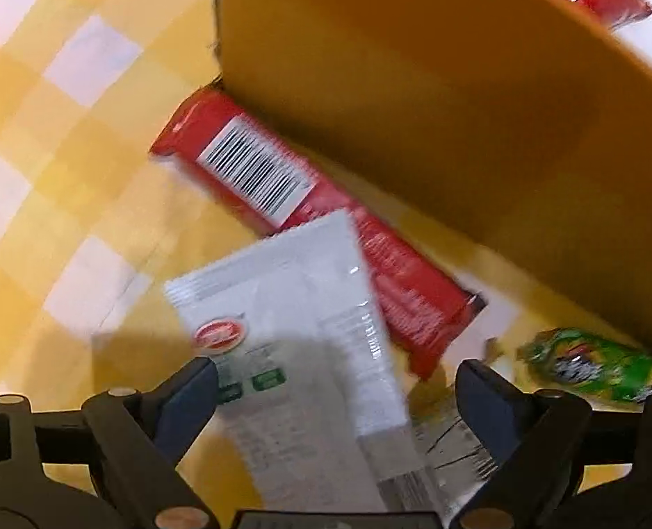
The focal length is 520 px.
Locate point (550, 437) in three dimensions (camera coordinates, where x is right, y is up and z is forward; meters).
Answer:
(0.039, -0.031, 0.081)

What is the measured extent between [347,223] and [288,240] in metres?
0.017

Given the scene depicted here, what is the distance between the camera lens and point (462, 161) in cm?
13.1

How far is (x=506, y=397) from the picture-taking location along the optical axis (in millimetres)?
107

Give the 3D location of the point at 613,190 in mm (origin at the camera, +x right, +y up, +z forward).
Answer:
(66, 17, 105)

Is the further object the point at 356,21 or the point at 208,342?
the point at 208,342

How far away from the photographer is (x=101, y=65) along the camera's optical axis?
165mm

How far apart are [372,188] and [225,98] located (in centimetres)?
5.9

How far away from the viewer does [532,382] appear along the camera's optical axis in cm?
18.0

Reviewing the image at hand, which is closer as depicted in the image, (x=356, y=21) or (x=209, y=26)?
(x=356, y=21)

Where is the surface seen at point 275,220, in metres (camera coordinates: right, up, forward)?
(-0.015, 0.014, 0.159)

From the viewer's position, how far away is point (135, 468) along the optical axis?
73mm

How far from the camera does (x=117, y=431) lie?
0.085 meters

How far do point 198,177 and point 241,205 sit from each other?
18 millimetres

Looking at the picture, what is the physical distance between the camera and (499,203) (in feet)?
0.470

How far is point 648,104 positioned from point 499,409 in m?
0.072

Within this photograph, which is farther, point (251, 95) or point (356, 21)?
point (251, 95)

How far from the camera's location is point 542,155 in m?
0.109

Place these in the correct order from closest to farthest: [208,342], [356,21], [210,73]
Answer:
1. [356,21]
2. [208,342]
3. [210,73]

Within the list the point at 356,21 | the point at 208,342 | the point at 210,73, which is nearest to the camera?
the point at 356,21

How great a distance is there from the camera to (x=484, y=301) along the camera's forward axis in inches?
7.09

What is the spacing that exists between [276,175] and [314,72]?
0.040 m

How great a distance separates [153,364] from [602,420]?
131 millimetres
